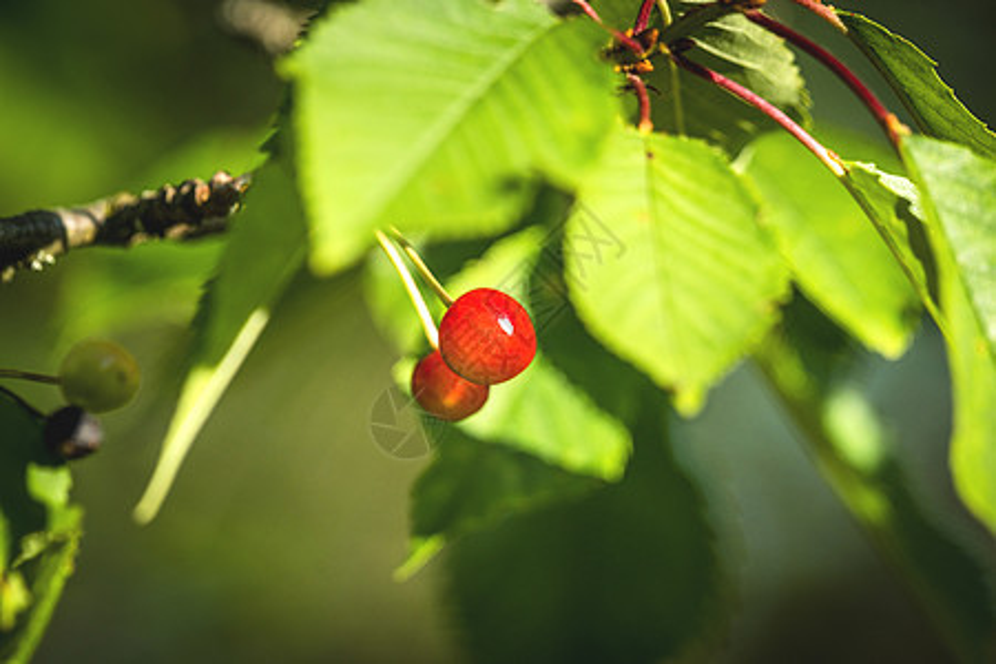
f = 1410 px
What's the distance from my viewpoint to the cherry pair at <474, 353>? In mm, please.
173mm
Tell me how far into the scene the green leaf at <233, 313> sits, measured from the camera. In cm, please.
16.9cm
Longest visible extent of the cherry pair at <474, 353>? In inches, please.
0.7in
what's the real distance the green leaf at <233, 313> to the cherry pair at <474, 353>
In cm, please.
3.0cm
